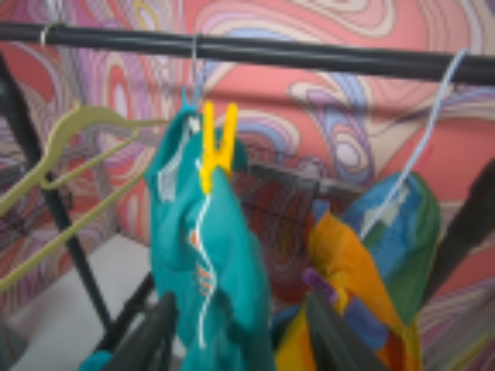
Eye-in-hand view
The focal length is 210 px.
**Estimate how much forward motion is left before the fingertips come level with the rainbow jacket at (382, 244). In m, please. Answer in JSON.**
{"answer_m": 0.141}

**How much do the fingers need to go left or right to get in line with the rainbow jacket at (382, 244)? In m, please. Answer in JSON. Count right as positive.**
{"right_m": 0.176}

